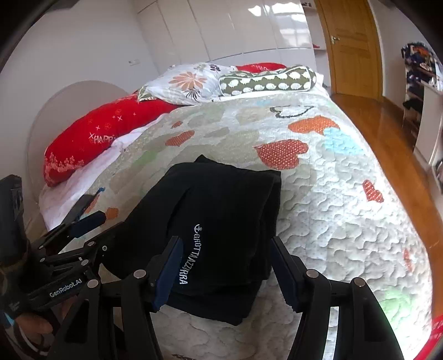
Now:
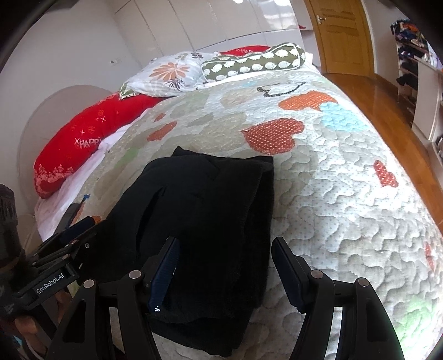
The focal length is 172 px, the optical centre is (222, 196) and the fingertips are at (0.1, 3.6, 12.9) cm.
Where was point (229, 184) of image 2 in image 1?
[249, 188]
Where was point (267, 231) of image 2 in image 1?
[274, 227]
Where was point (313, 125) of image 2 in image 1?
[315, 148]
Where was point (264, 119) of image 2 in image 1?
[274, 139]
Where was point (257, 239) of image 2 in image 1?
[266, 231]
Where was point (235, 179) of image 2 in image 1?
[253, 185]
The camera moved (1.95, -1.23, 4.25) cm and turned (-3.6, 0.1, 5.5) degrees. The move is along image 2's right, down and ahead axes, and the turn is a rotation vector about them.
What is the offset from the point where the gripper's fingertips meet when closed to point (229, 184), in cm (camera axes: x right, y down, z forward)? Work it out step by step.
In image 1: (249, 188)
Lens distortion: small
With the camera's turn undone = (249, 188) rotated by (3.6, -0.1, -5.5) degrees = (247, 175)
Parallax in x = 247 - 229 = 18 px
Pixels from centre = 247 - 222 = 25 px
Depth = (focal length * move right - pixels from centre * move ahead) / parallax = (172 * 1.95 - 25 * 4.25) / 18 = (335.4 - 106.25) / 18 = 229.15 / 18 = 12.7 cm
Right of the camera = (x - centre x) * depth / focal length = (229 - 222) * 12.7 / 172 = 0.5 cm
Down from the camera = (y - centre y) * depth / focal length = (184 - 196) * 12.7 / 172 = -0.9 cm
From the fingertips = (right, down, depth) - fingertips = (0.5, -0.9, 12.7) - (0.1, 3.6, 12.9) = (0.4, -4.5, -0.2) cm
Between the fingers? no
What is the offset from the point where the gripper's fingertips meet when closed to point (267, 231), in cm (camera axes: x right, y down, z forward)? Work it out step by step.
In image 1: (274, 227)
Lens distortion: small
With the camera's turn undone = (274, 227) rotated by (3.6, -0.1, -5.5) degrees = (275, 211)
Parallax in y = 211 - 231 = -20 px
Pixels from centre = 211 - 196 = 15 px
Depth = (focal length * move down - pixels from centre * move ahead) / parallax = (172 * (-1.23) - 15 * 4.25) / (-20) = (-211.56 - 63.75) / (-20) = -275.31 / (-20) = 13.8 cm
Right of the camera ≈ 3.8 cm
Down from the camera ≈ 2.9 cm
From the fingertips = (right, down, depth) - fingertips = (3.8, 2.9, 13.8) - (0.1, 3.6, 12.9) = (3.7, -0.7, 0.9) cm
Between the fingers? maybe
